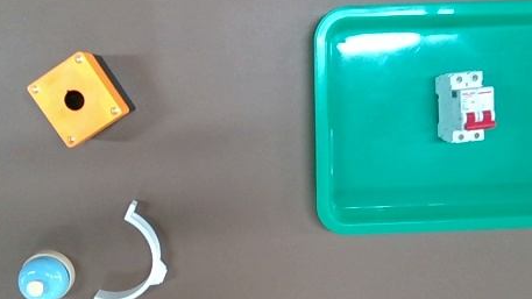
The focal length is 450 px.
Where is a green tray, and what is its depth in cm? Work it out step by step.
Location: (333, 113)
Endpoints: (460, 3), (467, 229)
Size in the image = √((467 − 460)² + (229 − 3)²) = 226 px
Physical size ≈ 26.3 cm
Distance from the camera = focal length × physical size / size in the image = 450 × 26.3 / 226 = 52.4 cm
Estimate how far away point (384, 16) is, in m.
0.50
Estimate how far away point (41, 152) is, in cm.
54.9
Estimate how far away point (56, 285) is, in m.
0.55
